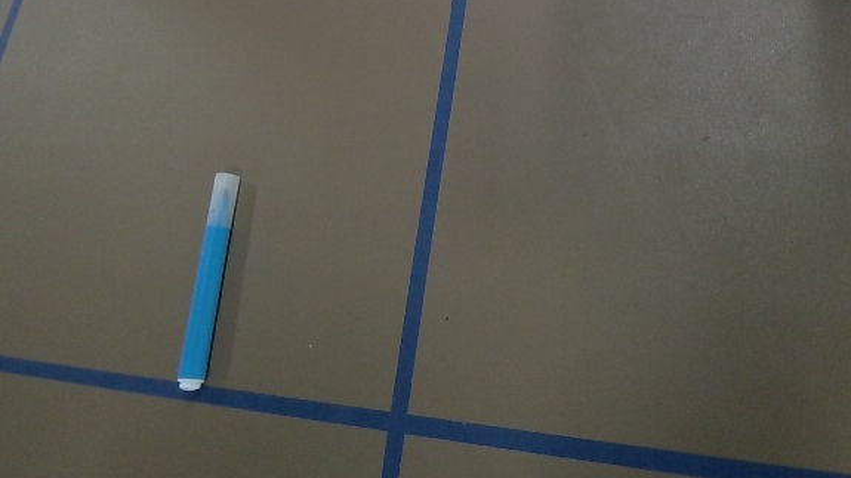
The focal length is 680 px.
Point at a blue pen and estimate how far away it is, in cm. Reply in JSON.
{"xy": [196, 357], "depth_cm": 40.7}
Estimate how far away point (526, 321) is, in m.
0.371
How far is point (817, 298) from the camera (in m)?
0.334
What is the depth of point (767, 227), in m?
0.352
